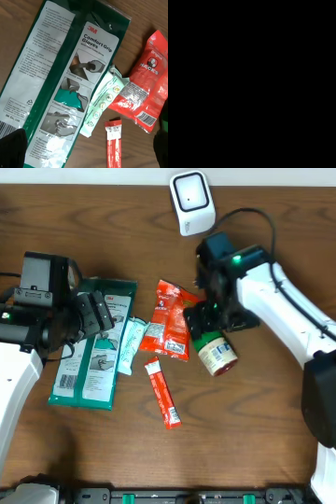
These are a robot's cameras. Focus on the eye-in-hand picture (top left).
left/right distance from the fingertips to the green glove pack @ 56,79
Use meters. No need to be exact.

0.05 m to the left

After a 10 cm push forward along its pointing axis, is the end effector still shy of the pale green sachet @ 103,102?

Yes

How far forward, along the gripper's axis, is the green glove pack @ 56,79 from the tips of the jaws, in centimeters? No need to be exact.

14 cm

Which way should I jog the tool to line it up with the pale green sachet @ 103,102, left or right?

Right

